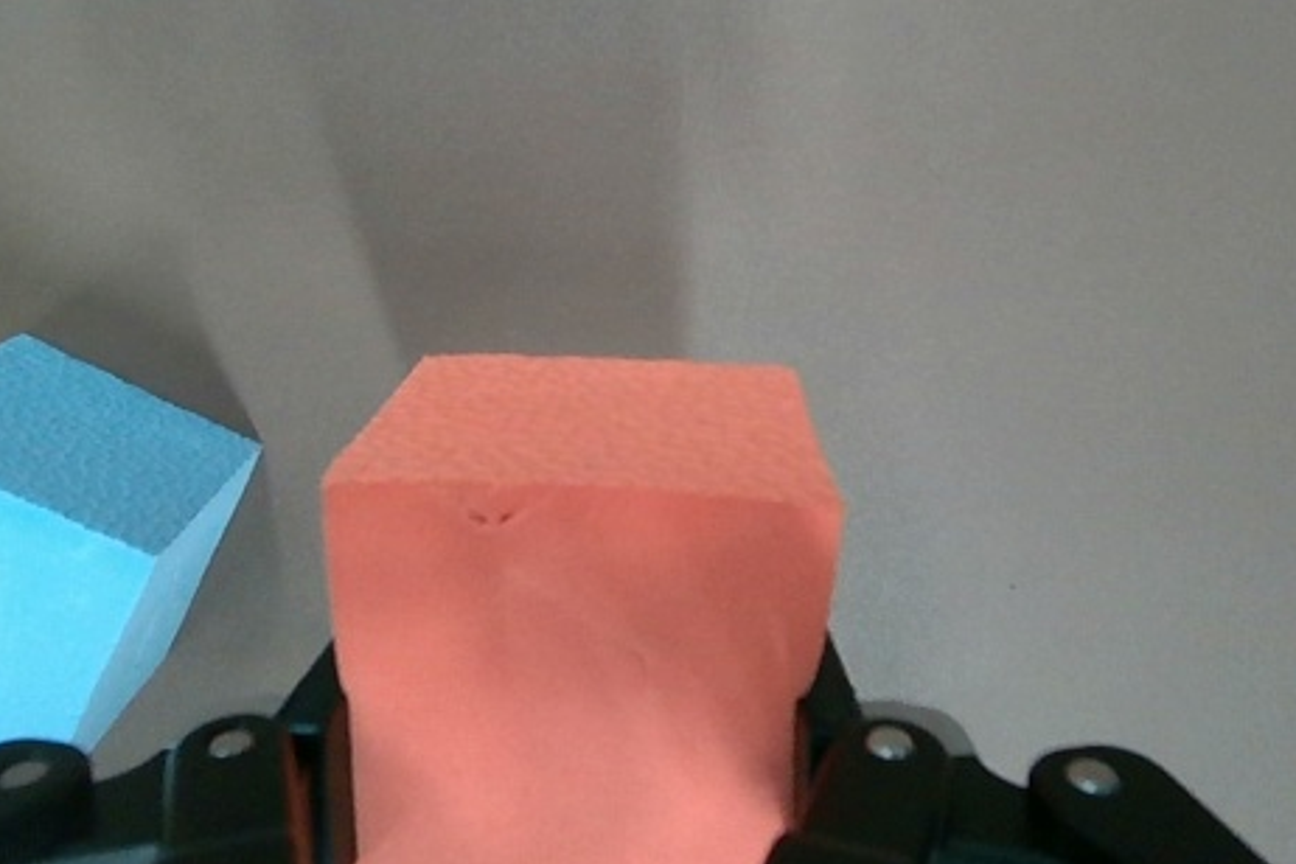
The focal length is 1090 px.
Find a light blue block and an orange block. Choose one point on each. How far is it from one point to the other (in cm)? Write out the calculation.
Light blue block: at (15, 520), depth: about 19.2 cm
Orange block: at (582, 548), depth: about 12.2 cm
Offset in the image plane: about 10.7 cm
Depth offset = 19.2 - 12.2 = 7.0 cm
Distance = sqrt(offset in the image plane^2 + depth offset^2) = sqrt(10.7^2 + 7.0^2) = 12.8 cm
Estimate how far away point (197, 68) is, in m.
0.236
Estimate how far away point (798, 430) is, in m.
0.146
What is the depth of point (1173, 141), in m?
0.245
